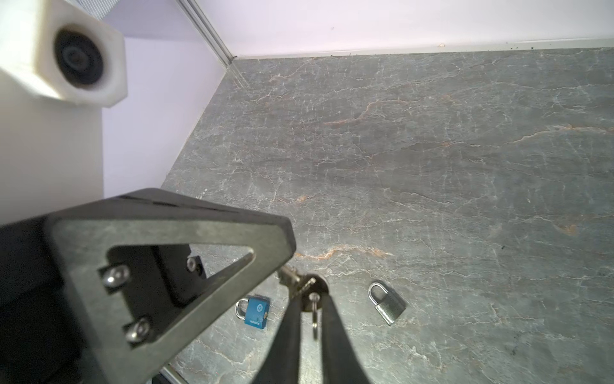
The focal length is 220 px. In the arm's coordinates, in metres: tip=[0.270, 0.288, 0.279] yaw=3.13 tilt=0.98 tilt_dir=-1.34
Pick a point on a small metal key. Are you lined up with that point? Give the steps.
Small metal key: pixel (313, 282)
Where the gripper would land if lowered vertically: (307, 307)
Gap right in the image ≈ 0.004 m
Gap up in the image ≈ 0.009 m
Image right, in the arm's axes = (cos(yaw), sin(yaw)) = (cos(3.13), sin(3.13)) = (-1.000, 0.012)
Image up, in the arm's axes = (-sin(yaw), cos(yaw)) = (-0.012, -1.000)
Move = gap right * image right + gap up * image up = 0.004 * (-1.000, 0.012) + 0.009 * (-0.012, -1.000) = (-0.004, -0.009) m
New position = tip + move = (0.270, 0.288) + (-0.004, -0.009) = (0.266, 0.279) m
Length of the move = sqrt((-0.004)^2 + (-0.009)^2) = 0.010 m
Lined up (within 0.02 m)? 0.010 < 0.02, so yes
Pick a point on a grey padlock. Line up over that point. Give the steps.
Grey padlock: pixel (389, 304)
Where the gripper would land if lowered vertically: (307, 307)
Gap right in the image ≈ 0.028 m
Gap up in the image ≈ -0.003 m
Image right, in the arm's axes = (cos(yaw), sin(yaw)) = (cos(3.13), sin(3.13)) = (-1.000, 0.012)
Image up, in the arm's axes = (-sin(yaw), cos(yaw)) = (-0.012, -1.000)
Move = gap right * image right + gap up * image up = 0.028 * (-1.000, 0.012) + (-0.003) * (-0.012, -1.000) = (-0.028, 0.003) m
New position = tip + move = (0.270, 0.288) + (-0.028, 0.003) = (0.242, 0.291) m
Length of the move = sqrt((-0.028)^2 + 0.003^2) = 0.028 m
Already lined up (within 0.02 m)? 0.028 >= 0.02, so no
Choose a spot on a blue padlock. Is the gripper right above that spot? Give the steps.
Blue padlock: pixel (256, 312)
Where the gripper would land if lowered vertically: (307, 307)
Gap right in the image ≈ -0.181 m
Gap up in the image ≈ -0.013 m
Image right, in the arm's axes = (cos(yaw), sin(yaw)) = (cos(3.13), sin(3.13)) = (-1.000, 0.012)
Image up, in the arm's axes = (-sin(yaw), cos(yaw)) = (-0.012, -1.000)
Move = gap right * image right + gap up * image up = -0.181 * (-1.000, 0.012) + (-0.013) * (-0.012, -1.000) = (0.181, 0.011) m
New position = tip + move = (0.270, 0.288) + (0.181, 0.011) = (0.451, 0.299) m
Length of the move = sqrt(0.181^2 + 0.011^2) = 0.181 m
Lined up (within 0.02 m)? 0.181 >= 0.02, so no
